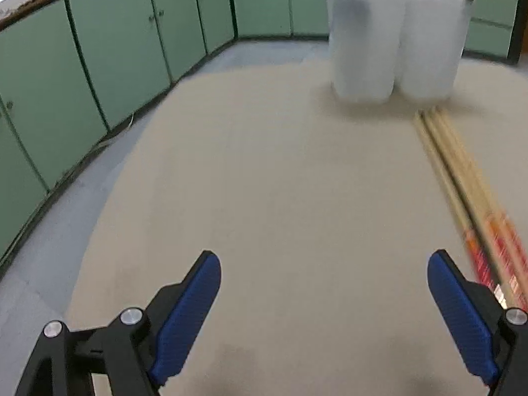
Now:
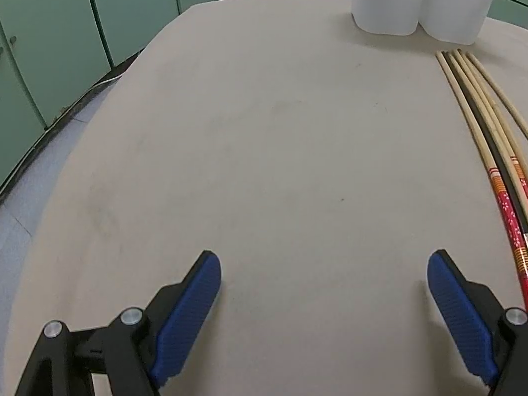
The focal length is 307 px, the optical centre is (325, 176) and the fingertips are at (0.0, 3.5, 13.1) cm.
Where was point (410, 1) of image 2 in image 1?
[384, 67]
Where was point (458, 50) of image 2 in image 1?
[434, 108]
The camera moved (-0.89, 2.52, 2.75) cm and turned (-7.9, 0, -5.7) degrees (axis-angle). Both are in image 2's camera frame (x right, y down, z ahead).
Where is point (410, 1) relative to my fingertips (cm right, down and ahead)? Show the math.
In image 1: (384, 67)
Lens distortion: too large to triangulate
Depth by eye ≈ 25.4 cm
Right of the camera ≈ 8.2 cm
Down from the camera ≈ -16.9 cm
From the fingertips = (right, down, depth) - fingertips = (8.2, -16.9, 25.4) - (0.0, 3.5, 13.1) = (8.2, -20.4, 12.3) cm
Would the fingertips close on that exact spot? no
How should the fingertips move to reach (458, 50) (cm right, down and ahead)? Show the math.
In image 1: (434, 108)
Lens distortion: too large to triangulate
Depth by eye ≈ 27.7 cm
Right of the camera ≈ 13.7 cm
Down from the camera ≈ -13.0 cm
From the fingertips = (right, down, depth) - fingertips = (13.7, -13.0, 27.7) - (0.0, 3.5, 13.1) = (13.7, -16.5, 14.6) cm
Would the fingertips close on that exact spot? no
